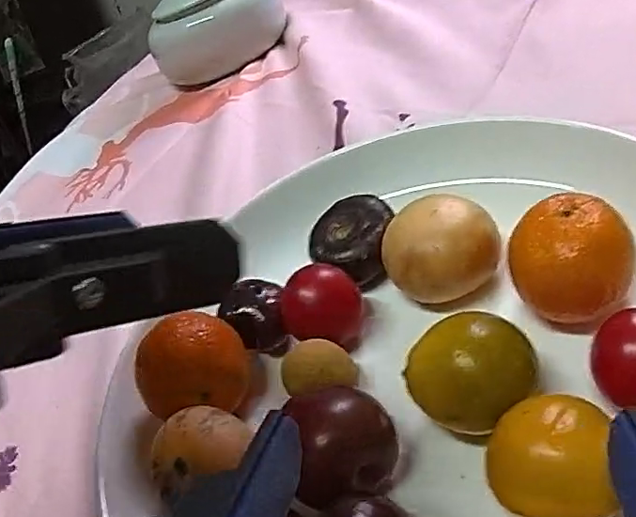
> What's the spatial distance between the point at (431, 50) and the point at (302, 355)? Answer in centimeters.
29.3
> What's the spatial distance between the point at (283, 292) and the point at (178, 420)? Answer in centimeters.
6.7
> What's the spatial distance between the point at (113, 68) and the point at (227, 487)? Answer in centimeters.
116.8
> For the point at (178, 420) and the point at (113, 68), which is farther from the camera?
point at (113, 68)
